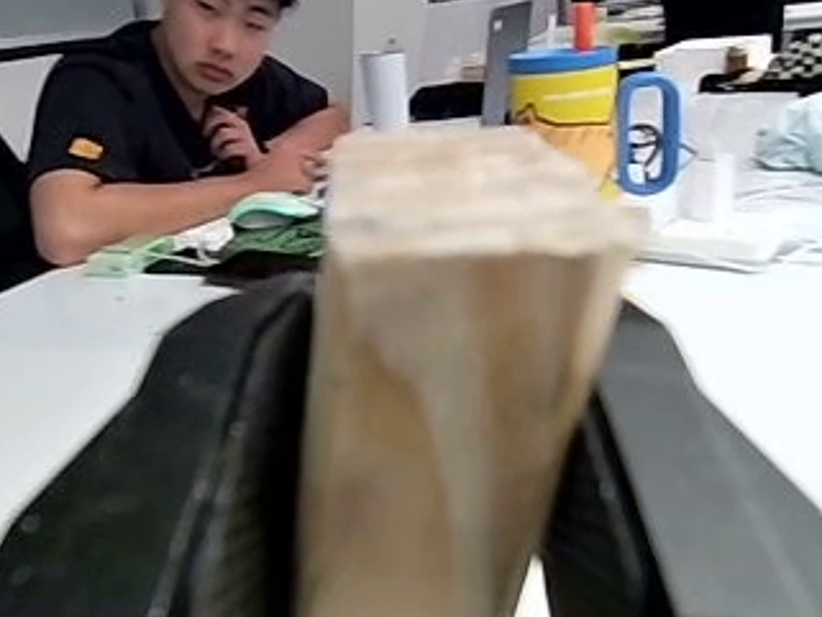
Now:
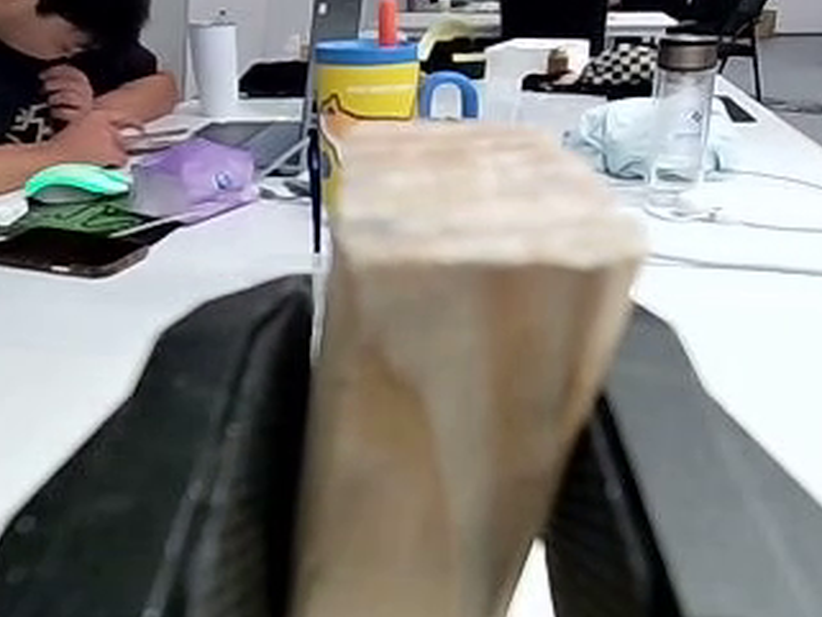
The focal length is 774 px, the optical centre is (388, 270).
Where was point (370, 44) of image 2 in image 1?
[564, 51]
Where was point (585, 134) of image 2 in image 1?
[784, 131]
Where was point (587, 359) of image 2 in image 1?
on the gripper
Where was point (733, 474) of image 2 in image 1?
on the gripper
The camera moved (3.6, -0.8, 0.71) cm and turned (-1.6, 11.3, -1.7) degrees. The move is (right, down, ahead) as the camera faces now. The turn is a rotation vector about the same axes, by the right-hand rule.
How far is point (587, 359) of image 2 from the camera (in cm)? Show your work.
Same point in image 1: it moves with the camera, so can't triangulate
Depth by eye ≈ 6.5 cm
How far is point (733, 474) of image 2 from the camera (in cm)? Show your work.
Same point in image 1: it moves with the camera, so can't triangulate
Depth by eye ≈ 6.1 cm
